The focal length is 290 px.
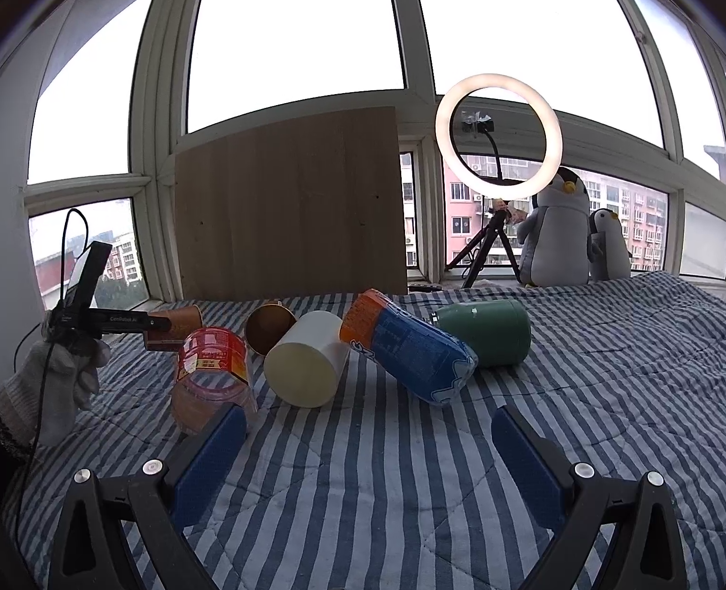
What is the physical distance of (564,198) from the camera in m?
0.516

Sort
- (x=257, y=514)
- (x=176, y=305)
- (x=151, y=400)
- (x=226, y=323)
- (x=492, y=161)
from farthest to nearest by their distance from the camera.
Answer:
1. (x=176, y=305)
2. (x=492, y=161)
3. (x=226, y=323)
4. (x=151, y=400)
5. (x=257, y=514)

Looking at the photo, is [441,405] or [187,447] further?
[441,405]

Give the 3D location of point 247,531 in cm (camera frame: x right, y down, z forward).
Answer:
(-7.9, 15.6, 13.8)

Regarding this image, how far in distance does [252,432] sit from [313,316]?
142 mm

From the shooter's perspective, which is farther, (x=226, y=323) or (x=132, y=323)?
(x=226, y=323)

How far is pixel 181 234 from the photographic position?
629 mm

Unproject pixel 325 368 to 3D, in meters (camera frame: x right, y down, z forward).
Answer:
(-0.034, 0.066, 0.259)

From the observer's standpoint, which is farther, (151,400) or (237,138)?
(237,138)

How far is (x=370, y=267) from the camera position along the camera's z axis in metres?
0.601

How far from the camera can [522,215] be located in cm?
54.3

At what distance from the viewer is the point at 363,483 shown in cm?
18.1

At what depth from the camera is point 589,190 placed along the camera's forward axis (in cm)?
59.0

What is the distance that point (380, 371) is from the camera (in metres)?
0.326

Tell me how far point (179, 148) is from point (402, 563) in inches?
35.96

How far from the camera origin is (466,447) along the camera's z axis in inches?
8.03

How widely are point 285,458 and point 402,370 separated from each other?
0.128 metres

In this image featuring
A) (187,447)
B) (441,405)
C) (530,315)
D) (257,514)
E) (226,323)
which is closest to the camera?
(187,447)

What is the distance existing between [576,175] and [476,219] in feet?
0.932

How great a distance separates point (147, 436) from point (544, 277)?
0.742 m

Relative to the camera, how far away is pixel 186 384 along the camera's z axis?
199 millimetres

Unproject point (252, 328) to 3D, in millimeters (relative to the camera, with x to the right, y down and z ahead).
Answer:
(-151, 44, 384)

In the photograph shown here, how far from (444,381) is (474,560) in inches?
5.81
